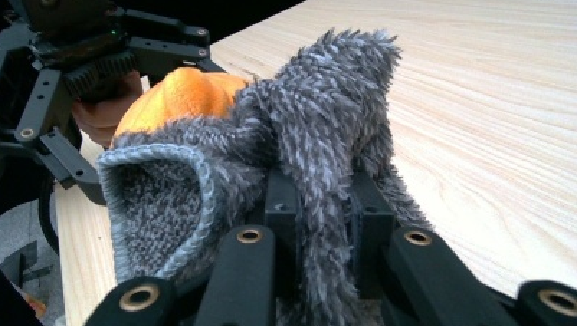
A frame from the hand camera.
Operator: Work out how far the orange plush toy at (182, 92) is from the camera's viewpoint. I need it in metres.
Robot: ~0.112 metres
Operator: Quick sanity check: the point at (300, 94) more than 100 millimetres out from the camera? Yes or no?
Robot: no
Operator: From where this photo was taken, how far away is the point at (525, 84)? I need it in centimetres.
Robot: ~27.7 centimetres
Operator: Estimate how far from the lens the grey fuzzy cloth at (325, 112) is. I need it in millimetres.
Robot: ~84 millimetres
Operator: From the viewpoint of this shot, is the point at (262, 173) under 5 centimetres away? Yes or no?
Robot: no
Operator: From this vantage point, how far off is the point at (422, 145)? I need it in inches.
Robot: ~9.8 inches
